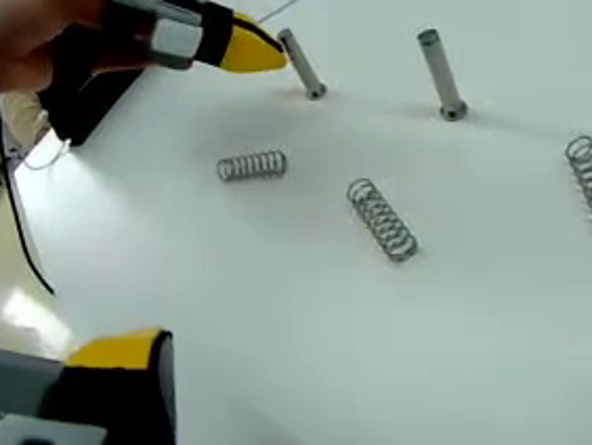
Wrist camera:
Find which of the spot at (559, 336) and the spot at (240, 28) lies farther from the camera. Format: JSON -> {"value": "spot at (240, 28)"}
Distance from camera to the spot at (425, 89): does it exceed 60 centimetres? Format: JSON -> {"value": false}
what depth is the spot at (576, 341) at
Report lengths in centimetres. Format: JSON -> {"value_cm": 14.2}
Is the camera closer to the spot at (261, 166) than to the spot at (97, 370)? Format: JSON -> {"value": false}
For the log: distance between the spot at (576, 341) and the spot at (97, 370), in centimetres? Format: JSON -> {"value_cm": 16.0}
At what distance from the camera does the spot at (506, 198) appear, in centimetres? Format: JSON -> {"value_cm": 19.6}
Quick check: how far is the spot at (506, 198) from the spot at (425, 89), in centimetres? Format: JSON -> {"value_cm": 11.2}
